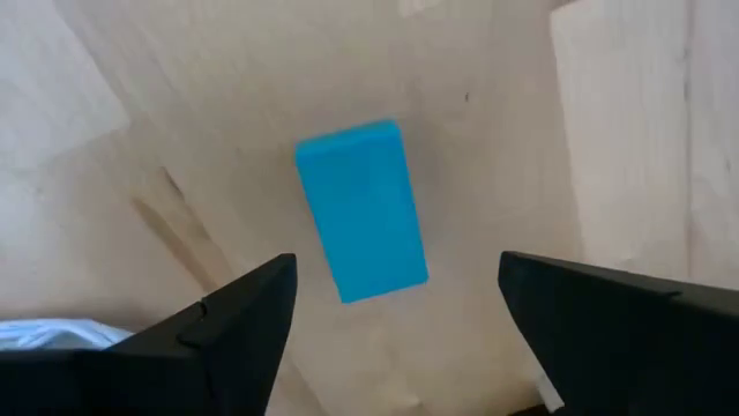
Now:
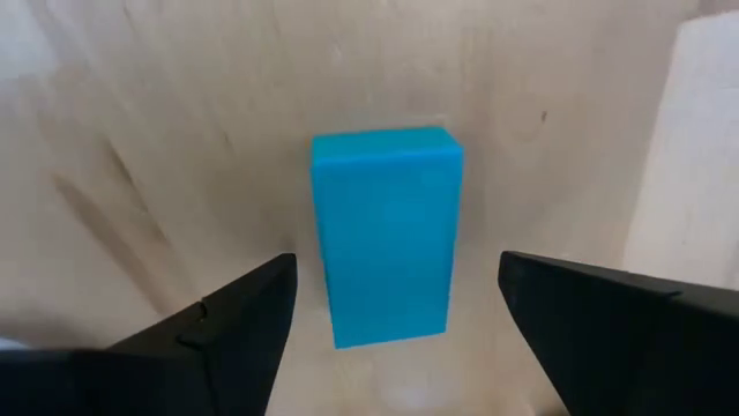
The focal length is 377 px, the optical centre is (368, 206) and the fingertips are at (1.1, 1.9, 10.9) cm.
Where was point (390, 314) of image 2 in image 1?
[379, 269]
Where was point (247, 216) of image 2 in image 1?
[263, 211]
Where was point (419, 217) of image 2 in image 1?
[379, 186]
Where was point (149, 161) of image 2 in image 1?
[191, 176]
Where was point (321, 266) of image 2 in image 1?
[320, 243]
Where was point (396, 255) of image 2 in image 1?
[370, 219]
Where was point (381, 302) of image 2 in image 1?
[369, 259]
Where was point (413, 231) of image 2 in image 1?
[378, 197]
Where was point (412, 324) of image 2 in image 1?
[398, 275]
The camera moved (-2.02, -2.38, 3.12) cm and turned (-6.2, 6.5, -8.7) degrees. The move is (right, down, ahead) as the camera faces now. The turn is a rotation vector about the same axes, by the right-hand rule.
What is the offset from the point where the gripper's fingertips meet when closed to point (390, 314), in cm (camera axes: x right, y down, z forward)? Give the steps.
Match in image 1: (379, 269)
Lens distortion: small
With the camera's turn undone = (379, 269) rotated by (6.2, -6.5, 8.7) degrees = (330, 226)
Disparity in y = 226 − 314 = -88 px
Pixels from centre = 226 − 206 = 20 px
Depth = (focal length × move down − pixels from centre × move ahead) ÷ disparity = (377 × (-2.38) − 20 × 3.12) ÷ (-88) = (-897.26 − 62.4) ÷ (-88) = -959.66 ÷ (-88) = 10.9 cm
Right of the camera = (x − centre x) × depth ÷ focal length = (390 − 368) × 10.9 ÷ 377 = 0.6 cm
Down from the camera = (y − centre y) × depth ÷ focal length = (314 − 206) × 10.9 ÷ 377 = 3.1 cm
Offset = (right, down, depth) − fingertips = (0.6, 3.1, 10.9) − (1.1, 1.9, 10.9) = (-0.5, 1.2, 0.0) cm
Would closing now pinch that exact spot? maybe
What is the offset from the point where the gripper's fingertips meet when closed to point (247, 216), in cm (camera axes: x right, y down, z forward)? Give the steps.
Match in image 1: (263, 211)
Lens distortion: small
With the camera's turn undone = (263, 211) rotated by (6.2, -6.5, 8.7) degrees = (218, 150)
Disparity in y = 150 − 216 = -66 px
Pixels from centre = 150 − 206 = -56 px
Depth = (focal length × move down − pixels from centre × move ahead) ÷ disparity = (377 × (-2.38) − (-56) × 3.12) ÷ (-66) = (-897.26 − (-174.72)) ÷ (-66) = -722.54 ÷ (-66) = 10.9 cm
Right of the camera = (x − centre x) × depth ÷ focal length = (247 − 368) × 10.9 ÷ 377 = -3.5 cm
Down from the camera = (y − centre y) × depth ÷ focal length = (216 − 206) × 10.9 ÷ 377 = 0.3 cm
Offset = (right, down, depth) − fingertips = (-3.5, 0.3, 10.9) − (1.1, 1.9, 10.9) = (-4.6, -1.6, 0.0) cm
Would closing now pinch that exact spot? maybe
